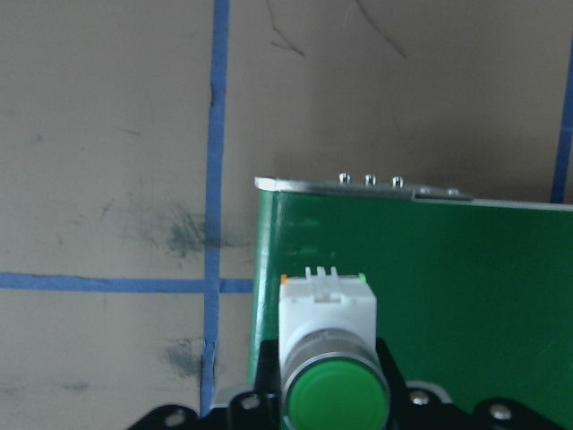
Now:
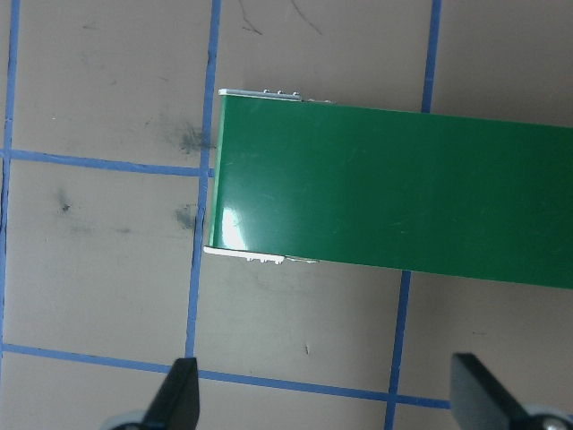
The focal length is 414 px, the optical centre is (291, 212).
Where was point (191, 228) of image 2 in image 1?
[194, 375]
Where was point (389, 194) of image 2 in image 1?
[556, 349]
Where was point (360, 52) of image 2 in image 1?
[464, 87]
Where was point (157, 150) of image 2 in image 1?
[127, 253]
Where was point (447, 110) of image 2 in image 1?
out of view
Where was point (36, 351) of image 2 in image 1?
out of view
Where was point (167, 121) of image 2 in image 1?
[143, 204]
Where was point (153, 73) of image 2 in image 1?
[111, 120]
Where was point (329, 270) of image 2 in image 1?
hidden
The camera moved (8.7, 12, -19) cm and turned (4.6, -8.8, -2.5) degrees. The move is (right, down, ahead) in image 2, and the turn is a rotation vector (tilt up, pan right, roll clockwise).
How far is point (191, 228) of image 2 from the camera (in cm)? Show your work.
In image 1: (194, 375)
Lens distortion: small
Without the rotation = (194, 375) rotated by (-4.6, 8.8, 2.5) degrees = (249, 407)
Disparity in y = 407 - 228 = 179 px
Pixels from centre = 407 - 212 = 195 px
Depth = (focal length * move down - pixels from centre * move ahead) / disparity = (414 * 12 - 195 * (-19)) / 179 = (4968 - (-3705)) / 179 = 8673 / 179 = 48.5 cm
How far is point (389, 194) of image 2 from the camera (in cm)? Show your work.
In image 1: (556, 349)
Lens distortion: small
Without the rotation = (556, 349) rotated by (-4.6, 8.8, 2.5) degrees = (660, 422)
Disparity in x = 660 - 389 = 271 px
Pixels from centre = 660 - 291 = 369 px
Depth = (focal length * move right - pixels from centre * move ahead) / disparity = (414 * 8.7 - 369 * (-19)) / 271 = (3601.8 - (-7011)) / 271 = 10612.8 / 271 = 39.2 cm
